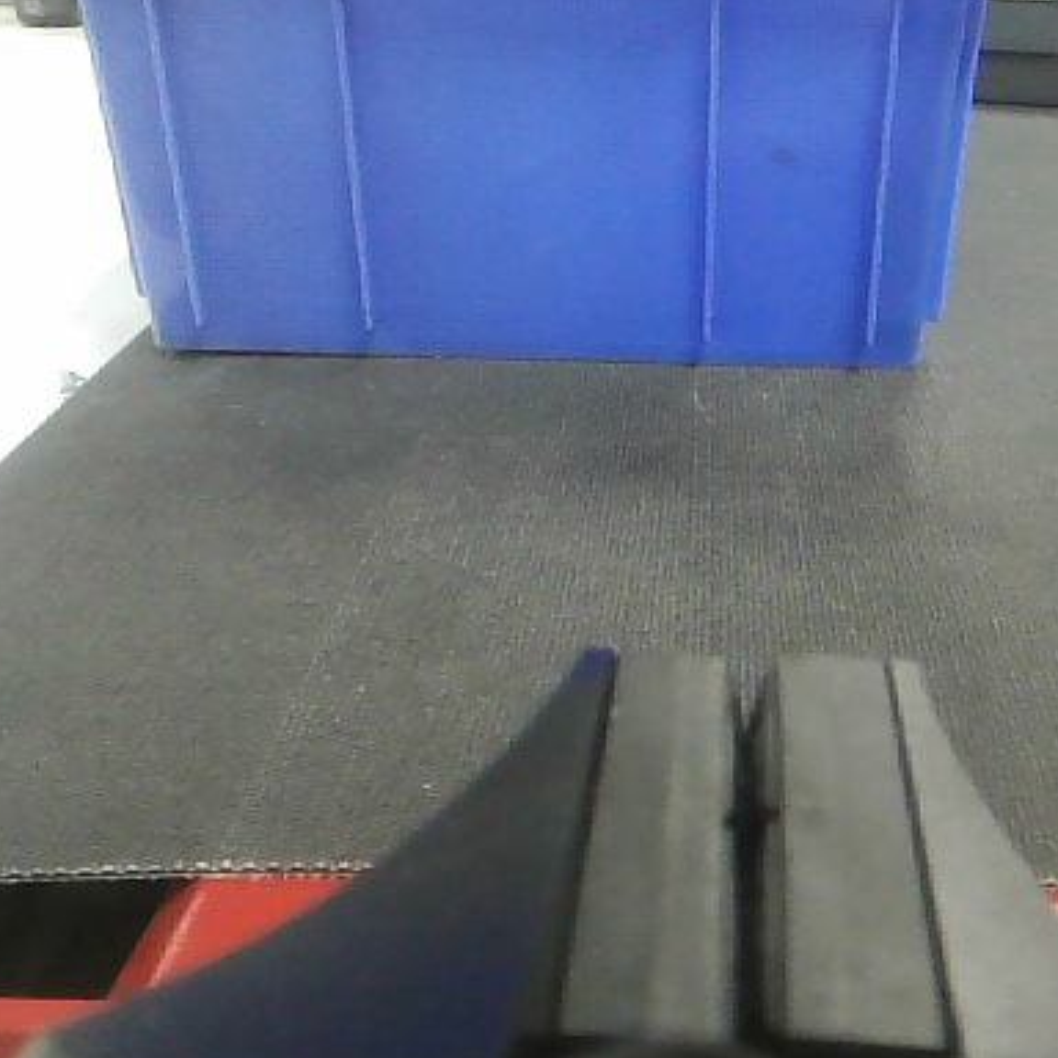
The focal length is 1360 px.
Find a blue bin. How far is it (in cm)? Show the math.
Position in the image: (439, 106)
Opposite edges: (103, 98), (966, 119)
Size in pixels = sqrt((966 - 103)**2 + (119 - 98)**2) = 863 px
True size ~ 32.0 cm
Distance from the camera = focal length * true size / size in pixels = 1360 * 32.0 / 863 = 50.4 cm
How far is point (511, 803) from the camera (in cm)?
9.2
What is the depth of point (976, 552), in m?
0.422
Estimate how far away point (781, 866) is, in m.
0.086
